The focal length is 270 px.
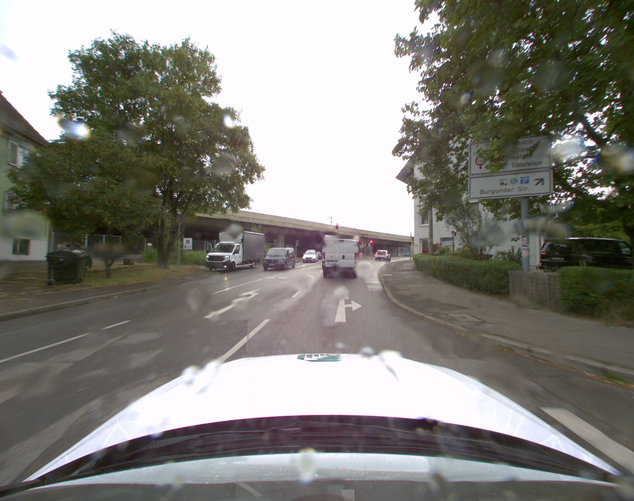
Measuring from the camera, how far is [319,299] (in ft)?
29.2

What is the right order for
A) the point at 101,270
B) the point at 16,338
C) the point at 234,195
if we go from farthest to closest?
the point at 234,195, the point at 101,270, the point at 16,338

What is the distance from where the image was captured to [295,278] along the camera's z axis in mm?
15163

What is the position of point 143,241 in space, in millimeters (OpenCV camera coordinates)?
(-9190, -464, 14112)

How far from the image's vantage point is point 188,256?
27.2m

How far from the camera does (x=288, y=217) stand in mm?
49146

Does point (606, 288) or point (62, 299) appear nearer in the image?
point (606, 288)

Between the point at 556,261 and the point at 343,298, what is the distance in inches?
439

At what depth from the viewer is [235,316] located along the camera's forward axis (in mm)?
6626

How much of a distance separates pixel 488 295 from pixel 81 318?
37.4ft

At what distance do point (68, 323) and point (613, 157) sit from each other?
1270cm

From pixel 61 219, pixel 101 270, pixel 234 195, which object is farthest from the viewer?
pixel 234 195

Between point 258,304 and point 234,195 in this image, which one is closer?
point 258,304

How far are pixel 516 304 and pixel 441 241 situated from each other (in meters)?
17.3

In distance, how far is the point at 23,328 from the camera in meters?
5.73

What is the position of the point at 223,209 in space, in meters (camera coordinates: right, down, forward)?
(-7.46, -3.17, 21.26)

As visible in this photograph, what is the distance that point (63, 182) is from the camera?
36.7 feet

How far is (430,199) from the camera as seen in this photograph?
1136 cm

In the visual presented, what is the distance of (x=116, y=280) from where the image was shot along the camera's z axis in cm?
1249

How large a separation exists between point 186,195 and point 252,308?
15432mm

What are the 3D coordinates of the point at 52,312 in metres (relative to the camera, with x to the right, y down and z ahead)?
(-7.48, 1.71, 7.48)

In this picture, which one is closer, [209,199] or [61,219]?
[61,219]

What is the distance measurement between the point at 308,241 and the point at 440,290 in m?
67.3
